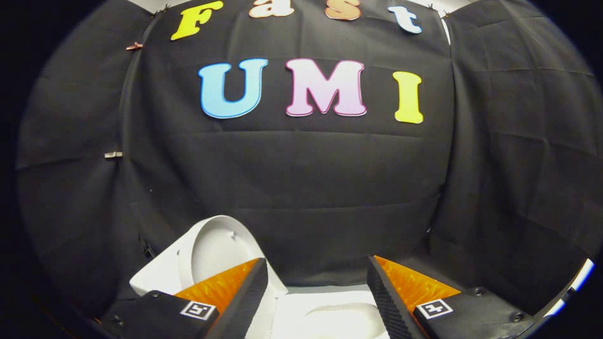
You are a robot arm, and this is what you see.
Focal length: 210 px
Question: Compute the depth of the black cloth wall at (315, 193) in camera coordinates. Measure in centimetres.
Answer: 91.3 centimetres

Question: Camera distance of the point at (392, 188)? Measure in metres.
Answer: 0.931 metres

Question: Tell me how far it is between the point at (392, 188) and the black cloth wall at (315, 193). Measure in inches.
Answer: 14.8 inches

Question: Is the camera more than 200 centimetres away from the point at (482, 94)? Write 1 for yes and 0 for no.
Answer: 0

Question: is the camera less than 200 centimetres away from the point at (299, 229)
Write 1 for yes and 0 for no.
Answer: 1

